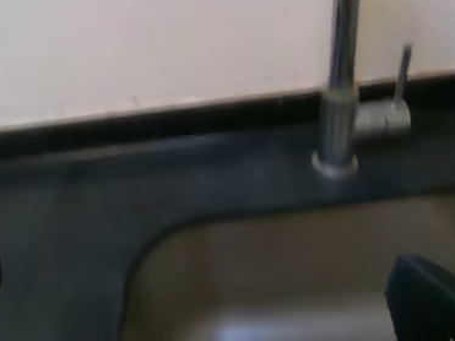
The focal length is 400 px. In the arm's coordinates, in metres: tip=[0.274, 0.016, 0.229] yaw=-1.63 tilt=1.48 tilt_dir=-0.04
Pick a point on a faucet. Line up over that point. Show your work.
Faucet: pixel (341, 34)
Spot straight below the gripper: below the image
Gap right in the image ≈ 0.120 m
Gap up in the image ≈ 0.299 m
Image right, in the arm's axes = (cos(yaw), sin(yaw)) = (cos(-1.63), sin(-1.63)) = (-0.059, -0.998)
Image up, in the arm's axes = (-sin(yaw), cos(yaw)) = (0.998, -0.059)
Move = gap right × image right + gap up × image up = 0.120 × (-0.059, -0.998) + 0.299 × (0.998, -0.059) = (0.291, -0.137) m
New position = tip + move = (0.274, 0.016) + (0.291, -0.137) = (0.565, -0.121) m
Distance to move = √(0.291² + (-0.137)²) = 0.322 m
Lined up to begin with (within 0.02 m)? 0.322 ≥ 0.02, so no
